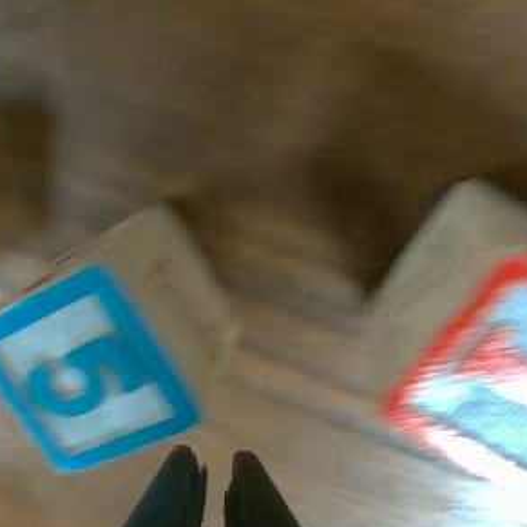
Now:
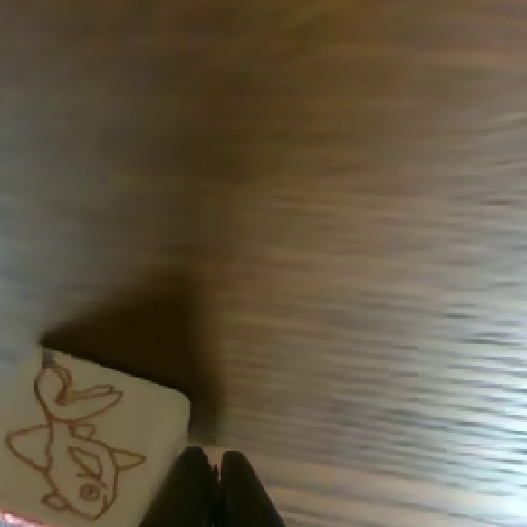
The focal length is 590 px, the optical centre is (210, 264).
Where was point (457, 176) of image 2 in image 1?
out of view
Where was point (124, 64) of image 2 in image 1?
out of view
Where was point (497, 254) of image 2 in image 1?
out of view
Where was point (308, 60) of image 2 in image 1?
out of view
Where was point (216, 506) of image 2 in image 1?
on the gripper
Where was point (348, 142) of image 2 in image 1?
out of view
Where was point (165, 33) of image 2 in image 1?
out of view
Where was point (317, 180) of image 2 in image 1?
out of view
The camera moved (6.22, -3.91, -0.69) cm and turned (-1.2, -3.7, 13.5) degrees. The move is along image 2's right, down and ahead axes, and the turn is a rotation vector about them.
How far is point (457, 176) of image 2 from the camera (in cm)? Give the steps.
Same point in image 1: out of view, so can't triangulate
Depth by eye ~ 7.6 cm
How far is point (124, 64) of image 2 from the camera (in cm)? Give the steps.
Same point in image 1: out of view, so can't triangulate
Depth by eye ~ 7.8 cm
